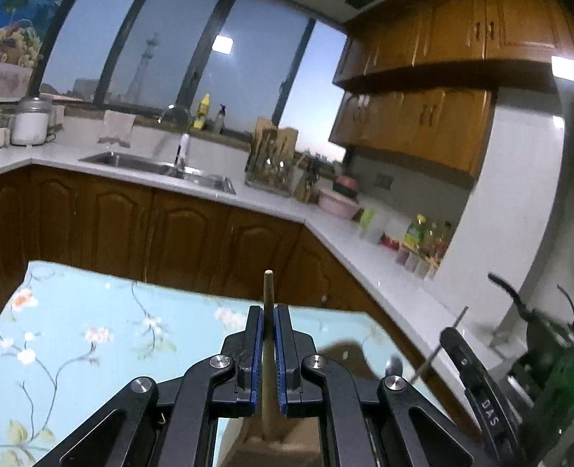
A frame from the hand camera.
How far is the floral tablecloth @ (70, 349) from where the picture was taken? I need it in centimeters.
22.6 cm
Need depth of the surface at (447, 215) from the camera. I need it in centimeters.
107.2 cm
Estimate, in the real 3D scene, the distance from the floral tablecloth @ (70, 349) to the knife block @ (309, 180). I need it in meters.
1.498 m
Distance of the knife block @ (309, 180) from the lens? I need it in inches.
62.1 in
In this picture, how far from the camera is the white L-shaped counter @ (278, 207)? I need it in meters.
1.270 m
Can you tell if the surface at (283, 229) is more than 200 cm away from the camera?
nope
